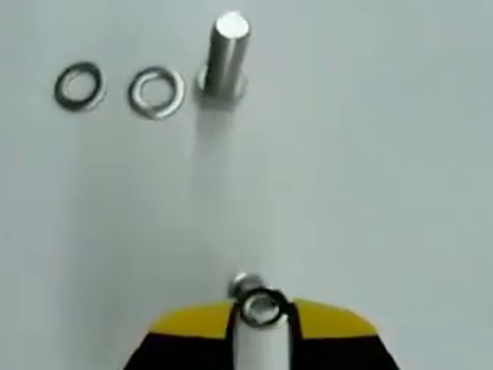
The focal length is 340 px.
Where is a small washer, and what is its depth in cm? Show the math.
Location: (151, 73)
Edge pixels: (128, 93), (184, 93)
Apparent size = 184 - 128 = 56 px
Real size: about 3.5 cm
Distance = focal length * real size / apparent size = 340 * 3.5 / 56 = 21.2 cm
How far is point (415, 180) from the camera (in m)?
0.220
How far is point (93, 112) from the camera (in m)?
0.196
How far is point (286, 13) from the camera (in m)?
0.244
